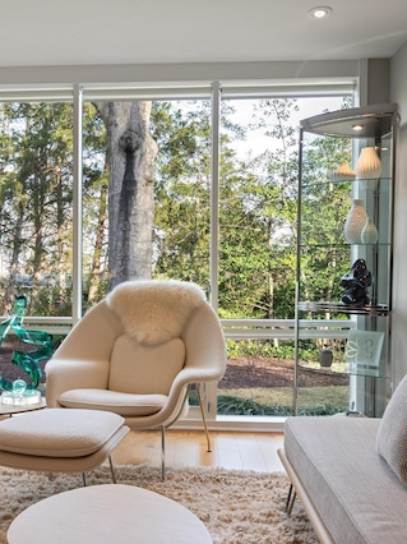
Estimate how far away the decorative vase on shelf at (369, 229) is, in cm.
336.1
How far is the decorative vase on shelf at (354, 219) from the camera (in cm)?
339.6
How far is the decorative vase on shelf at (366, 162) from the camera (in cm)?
339.3
